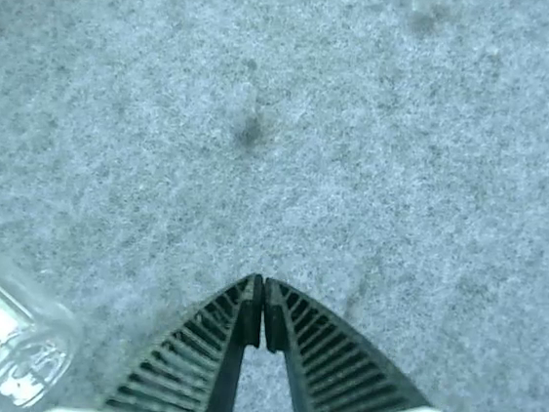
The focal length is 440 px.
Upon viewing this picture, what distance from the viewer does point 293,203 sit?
0.563 feet

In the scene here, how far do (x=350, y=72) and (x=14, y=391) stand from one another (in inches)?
7.00

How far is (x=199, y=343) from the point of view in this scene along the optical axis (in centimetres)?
9.7

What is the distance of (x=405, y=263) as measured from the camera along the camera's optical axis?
15.7cm

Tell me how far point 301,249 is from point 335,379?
0.260 feet

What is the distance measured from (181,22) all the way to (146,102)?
4.8cm

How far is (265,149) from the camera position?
18.3 centimetres

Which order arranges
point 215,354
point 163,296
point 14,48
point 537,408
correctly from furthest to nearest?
point 14,48 > point 163,296 > point 537,408 > point 215,354

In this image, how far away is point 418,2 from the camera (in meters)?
0.205

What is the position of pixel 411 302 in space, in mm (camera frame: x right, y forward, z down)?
(48, 151, 33)

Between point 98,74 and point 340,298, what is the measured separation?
152 millimetres

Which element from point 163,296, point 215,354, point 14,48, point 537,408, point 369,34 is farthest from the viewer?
point 14,48

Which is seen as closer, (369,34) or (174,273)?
(174,273)

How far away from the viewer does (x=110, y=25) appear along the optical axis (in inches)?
8.75

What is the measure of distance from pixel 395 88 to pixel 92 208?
0.445ft

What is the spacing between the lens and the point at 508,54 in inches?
7.39

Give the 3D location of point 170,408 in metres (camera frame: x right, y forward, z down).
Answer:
(-0.019, 0.081, 0.036)

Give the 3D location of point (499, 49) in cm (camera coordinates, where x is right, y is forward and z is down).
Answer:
(9.9, 18.9, -6.9)

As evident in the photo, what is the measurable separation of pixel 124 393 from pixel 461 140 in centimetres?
15.0

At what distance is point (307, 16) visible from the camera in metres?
0.210

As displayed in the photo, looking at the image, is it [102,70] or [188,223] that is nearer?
[188,223]

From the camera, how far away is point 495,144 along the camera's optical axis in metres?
0.171

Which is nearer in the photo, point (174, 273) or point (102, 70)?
point (174, 273)
